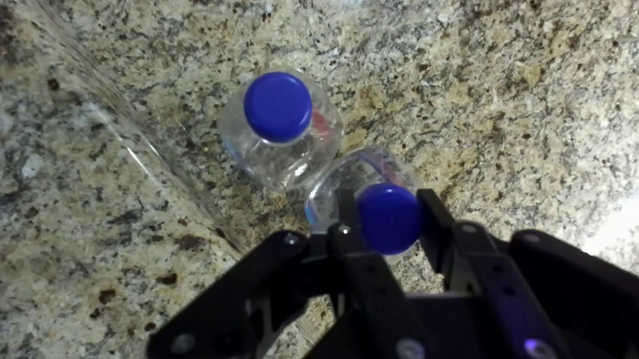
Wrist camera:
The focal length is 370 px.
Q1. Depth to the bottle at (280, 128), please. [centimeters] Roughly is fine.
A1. 16 cm

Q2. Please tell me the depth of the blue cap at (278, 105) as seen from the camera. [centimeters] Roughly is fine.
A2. 16 cm

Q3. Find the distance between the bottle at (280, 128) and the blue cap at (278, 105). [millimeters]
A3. 10 mm

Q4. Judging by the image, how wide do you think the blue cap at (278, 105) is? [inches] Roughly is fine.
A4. 1 in

